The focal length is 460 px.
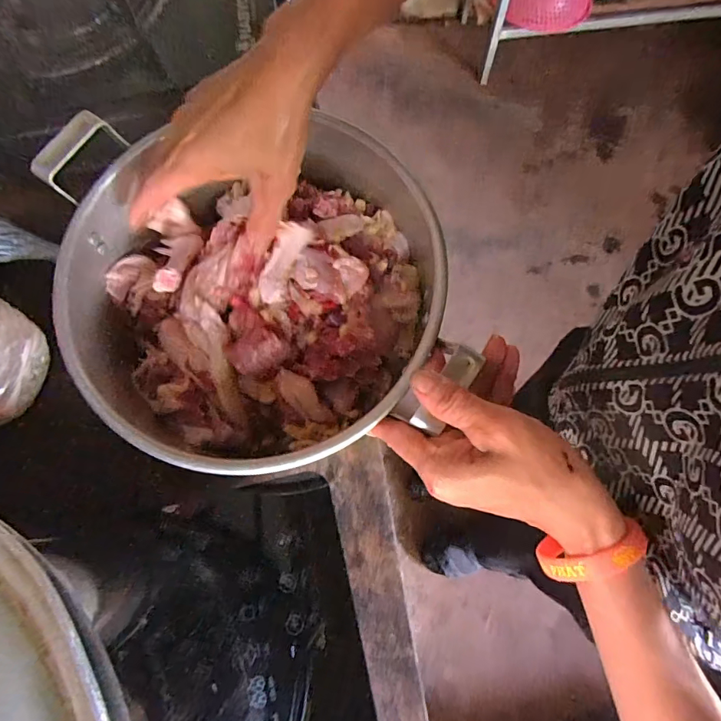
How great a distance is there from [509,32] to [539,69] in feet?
0.664

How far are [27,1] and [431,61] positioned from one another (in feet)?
5.070

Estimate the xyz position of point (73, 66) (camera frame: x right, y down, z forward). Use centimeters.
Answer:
(-27.2, -27.8, 43.1)

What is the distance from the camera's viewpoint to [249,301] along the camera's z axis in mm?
364

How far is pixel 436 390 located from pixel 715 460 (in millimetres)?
130

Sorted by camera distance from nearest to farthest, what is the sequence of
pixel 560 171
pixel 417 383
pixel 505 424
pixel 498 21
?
pixel 505 424 < pixel 417 383 < pixel 498 21 < pixel 560 171

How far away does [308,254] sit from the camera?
35.7cm

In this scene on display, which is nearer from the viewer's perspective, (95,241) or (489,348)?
(489,348)

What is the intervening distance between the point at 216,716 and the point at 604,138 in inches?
76.20

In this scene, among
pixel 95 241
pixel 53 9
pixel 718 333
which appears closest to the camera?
pixel 718 333

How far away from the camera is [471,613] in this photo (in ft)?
3.679

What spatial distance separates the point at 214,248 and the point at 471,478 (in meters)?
0.277

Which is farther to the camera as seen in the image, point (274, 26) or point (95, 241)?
point (95, 241)

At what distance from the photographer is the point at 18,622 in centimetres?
15.5

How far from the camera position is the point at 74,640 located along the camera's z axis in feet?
0.481

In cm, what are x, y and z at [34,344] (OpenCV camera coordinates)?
(-29.7, -1.4, 41.5)

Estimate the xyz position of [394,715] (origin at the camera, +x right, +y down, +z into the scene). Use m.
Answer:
(0.025, 0.262, 0.337)

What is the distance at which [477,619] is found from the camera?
111.5 cm

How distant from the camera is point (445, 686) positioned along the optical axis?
39.83 inches

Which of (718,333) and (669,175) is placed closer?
(718,333)

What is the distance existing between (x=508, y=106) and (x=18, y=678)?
212.7 cm

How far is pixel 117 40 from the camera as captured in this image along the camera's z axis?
1.429ft

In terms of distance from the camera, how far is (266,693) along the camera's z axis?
294 mm
